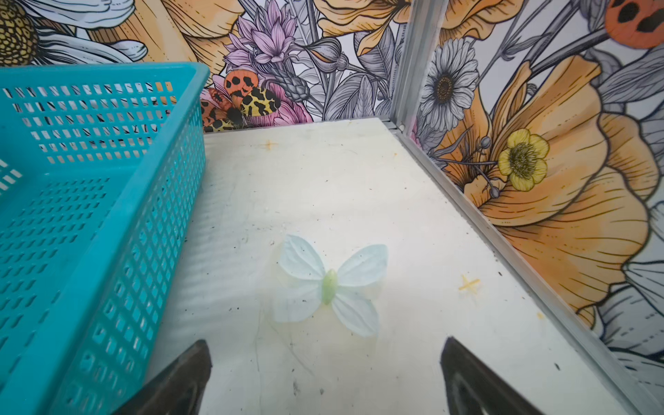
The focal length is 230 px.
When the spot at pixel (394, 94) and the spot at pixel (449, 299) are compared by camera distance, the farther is the spot at pixel (394, 94).
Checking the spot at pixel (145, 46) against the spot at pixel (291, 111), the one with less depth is the spot at pixel (145, 46).
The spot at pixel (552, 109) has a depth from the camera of 23.5 cm.
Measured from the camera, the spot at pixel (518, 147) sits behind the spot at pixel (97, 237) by 16.6 cm.
